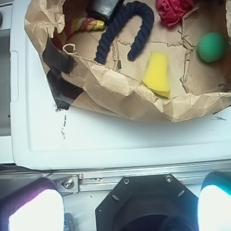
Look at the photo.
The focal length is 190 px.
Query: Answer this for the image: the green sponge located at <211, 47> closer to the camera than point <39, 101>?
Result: Yes.
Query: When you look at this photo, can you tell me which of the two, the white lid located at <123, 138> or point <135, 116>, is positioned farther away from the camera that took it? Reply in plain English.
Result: Farther: the white lid located at <123, 138>
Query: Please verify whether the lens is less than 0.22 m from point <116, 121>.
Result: No.
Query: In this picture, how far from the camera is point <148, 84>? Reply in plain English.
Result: 0.261 m from the camera.
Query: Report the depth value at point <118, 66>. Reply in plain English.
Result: Roughly 0.288 m from the viewpoint.
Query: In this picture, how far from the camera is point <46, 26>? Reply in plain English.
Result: Estimated at 0.192 m.
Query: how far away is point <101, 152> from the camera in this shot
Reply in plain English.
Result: The camera is 0.276 m from point <101, 152>.
